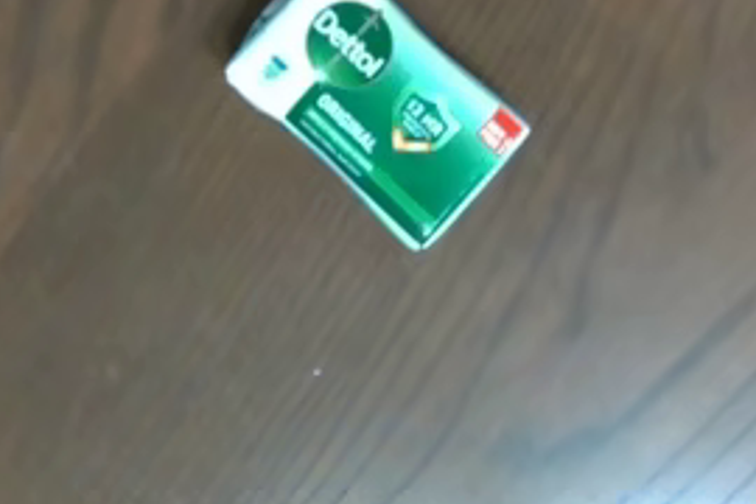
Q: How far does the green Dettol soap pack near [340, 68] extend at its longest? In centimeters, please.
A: 8.9 centimeters
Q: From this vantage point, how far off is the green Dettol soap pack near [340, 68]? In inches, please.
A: 11.3 inches
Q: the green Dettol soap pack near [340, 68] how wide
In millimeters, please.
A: 50 millimeters
